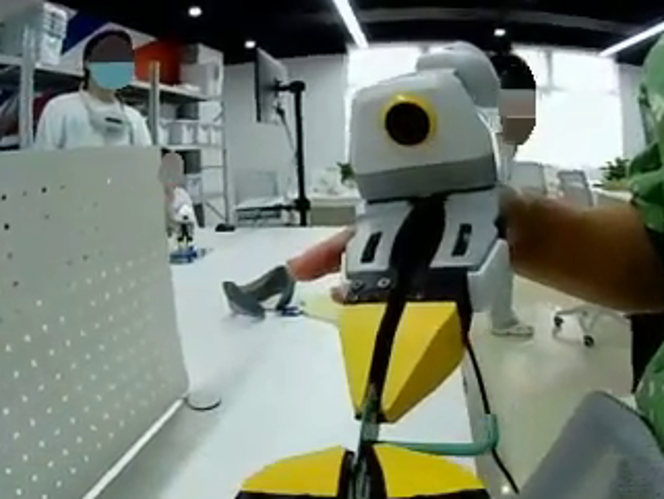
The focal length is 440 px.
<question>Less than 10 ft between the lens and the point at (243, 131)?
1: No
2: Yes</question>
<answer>1: No</answer>
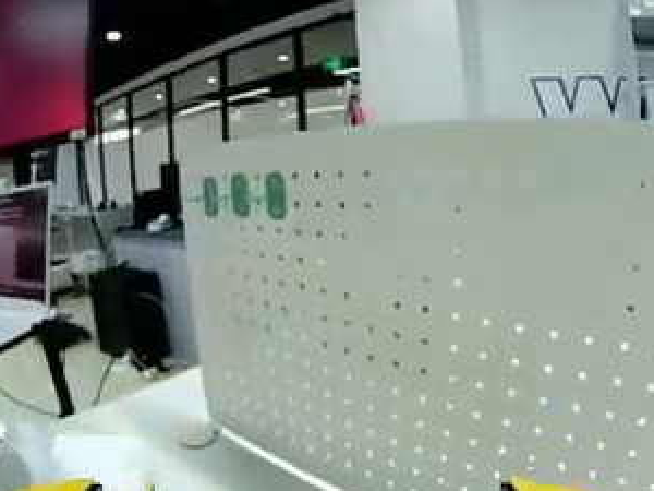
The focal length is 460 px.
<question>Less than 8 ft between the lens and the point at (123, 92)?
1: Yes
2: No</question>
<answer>2: No</answer>
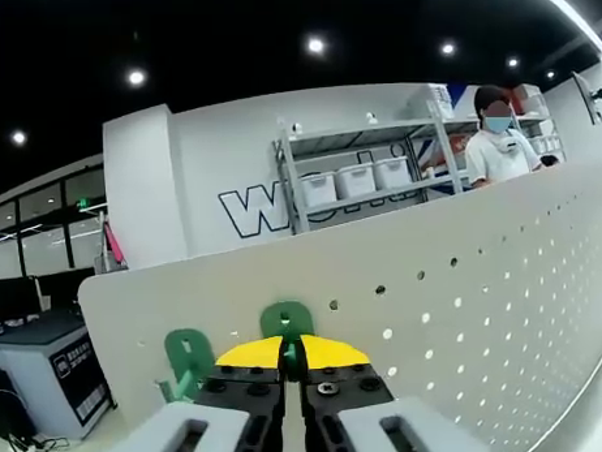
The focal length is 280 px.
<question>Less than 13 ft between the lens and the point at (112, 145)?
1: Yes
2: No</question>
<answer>1: Yes</answer>
